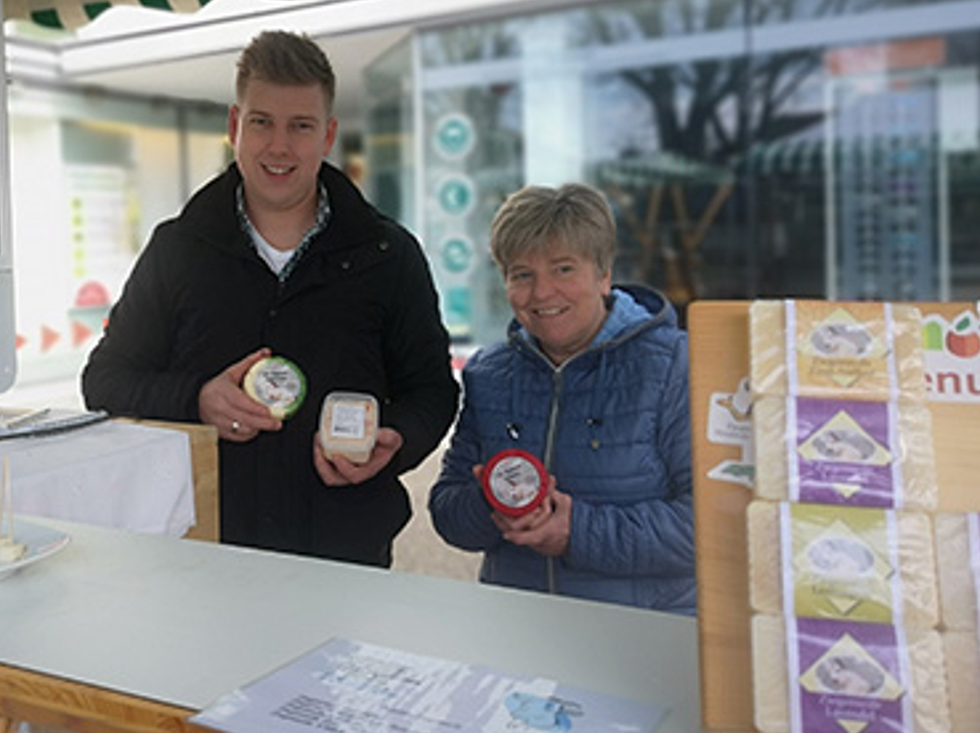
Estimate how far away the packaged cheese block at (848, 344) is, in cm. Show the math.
Edge pixels: (748, 346), (924, 351)
Physical size ≈ 16.1 cm
Size in the image = √((924 - 748)² + (351 - 346)²) = 176 px
Focal length ≈ 1090 px
Depth = focal length · physical size / size in the image = 1090 · 16.1 / 176 = 99.7 cm
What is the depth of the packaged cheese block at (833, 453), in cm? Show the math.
Edge pixels: (752, 448), (936, 458)
Physical size ≈ 16.2 cm
Size in the image = √((936 - 752)² + (458 - 448)²) = 184 px
Depth = focal length · physical size / size in the image = 1090 · 16.2 / 184 = 96.0 cm
